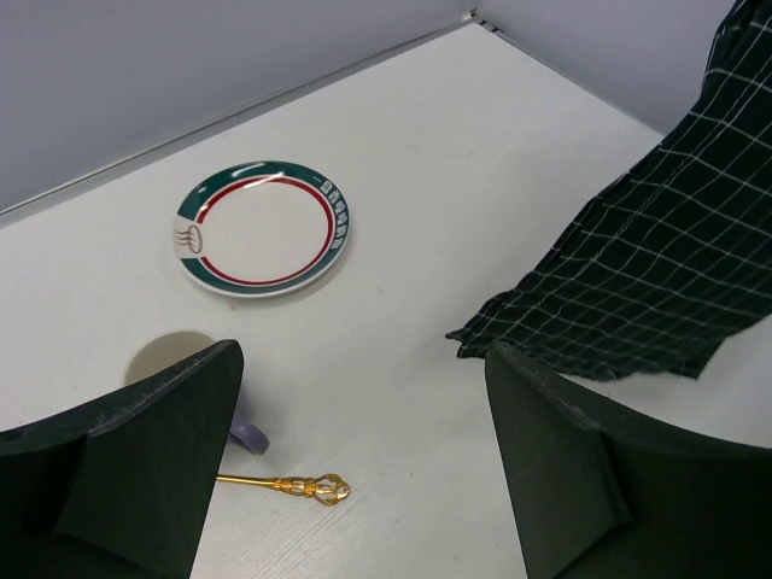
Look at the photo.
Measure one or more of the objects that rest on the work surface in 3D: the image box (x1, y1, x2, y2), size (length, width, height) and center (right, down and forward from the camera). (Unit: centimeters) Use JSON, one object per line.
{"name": "white plate", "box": [174, 162, 350, 298], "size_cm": [19.4, 18.5, 1.6], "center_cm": [-14.2, -7.3, 54.4]}

